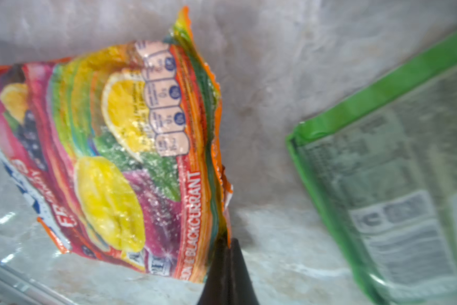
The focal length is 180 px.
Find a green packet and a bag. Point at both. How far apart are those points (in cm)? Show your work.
Green packet: at (394, 157), depth: about 7.5 cm
Bag: at (104, 122), depth: about 5.8 cm
Offset in the image plane: about 11.1 cm
Depth offset = 7.5 - 5.8 = 1.7 cm
Straight-line distance = sqrt(offset in the image plane^2 + depth offset^2) = sqrt(11.1^2 + 1.7^2) = 11.2 cm
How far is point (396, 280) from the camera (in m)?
0.093
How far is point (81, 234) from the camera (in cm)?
7.9
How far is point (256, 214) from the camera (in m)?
0.109
